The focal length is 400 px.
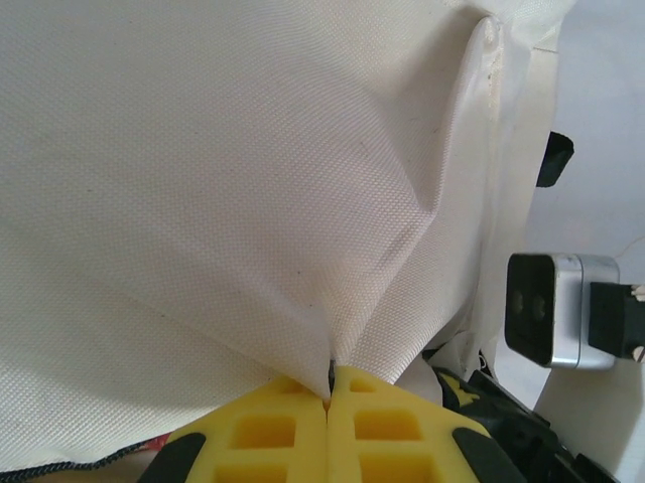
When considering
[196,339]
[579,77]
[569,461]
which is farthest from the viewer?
[579,77]

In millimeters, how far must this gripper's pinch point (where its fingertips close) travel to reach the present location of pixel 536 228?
274

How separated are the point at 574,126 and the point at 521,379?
0.682 ft

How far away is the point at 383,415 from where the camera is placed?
0.072m

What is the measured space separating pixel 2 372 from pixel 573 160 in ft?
1.196

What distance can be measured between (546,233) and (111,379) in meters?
0.318

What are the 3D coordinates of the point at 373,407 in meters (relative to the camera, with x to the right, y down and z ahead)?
(0.009, 0.030, 0.072)

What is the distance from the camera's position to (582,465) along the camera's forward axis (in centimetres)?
12.7

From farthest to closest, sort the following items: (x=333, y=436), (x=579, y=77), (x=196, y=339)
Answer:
(x=579, y=77), (x=196, y=339), (x=333, y=436)

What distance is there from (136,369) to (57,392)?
1.8cm

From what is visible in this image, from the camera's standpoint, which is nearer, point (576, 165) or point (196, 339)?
point (196, 339)

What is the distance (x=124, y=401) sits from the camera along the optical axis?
0.095 metres

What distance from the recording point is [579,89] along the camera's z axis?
0.999 feet

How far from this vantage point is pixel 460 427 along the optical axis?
0.064m

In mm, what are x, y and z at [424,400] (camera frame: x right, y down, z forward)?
(19, 30, 73)

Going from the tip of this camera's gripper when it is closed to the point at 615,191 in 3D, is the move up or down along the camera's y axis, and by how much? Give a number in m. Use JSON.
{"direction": "up", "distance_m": 0.077}

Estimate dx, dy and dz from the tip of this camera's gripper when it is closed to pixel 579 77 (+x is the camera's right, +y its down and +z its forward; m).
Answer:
(0.197, -0.161, 0.209)

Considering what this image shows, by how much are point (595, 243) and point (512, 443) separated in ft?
0.902

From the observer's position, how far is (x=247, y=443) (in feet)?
0.221

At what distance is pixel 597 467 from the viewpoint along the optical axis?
0.123 m

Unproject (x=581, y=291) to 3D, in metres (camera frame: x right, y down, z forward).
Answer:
(0.085, 0.017, 0.129)

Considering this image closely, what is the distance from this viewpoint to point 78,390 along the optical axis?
93 mm

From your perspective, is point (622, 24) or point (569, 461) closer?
point (569, 461)

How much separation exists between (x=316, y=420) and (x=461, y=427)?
0.078 ft

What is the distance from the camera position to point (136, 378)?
0.314 feet

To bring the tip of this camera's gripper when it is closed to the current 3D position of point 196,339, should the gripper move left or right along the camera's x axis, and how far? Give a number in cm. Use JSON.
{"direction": "left", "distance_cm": 3.3}

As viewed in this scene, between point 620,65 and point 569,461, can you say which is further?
point 620,65
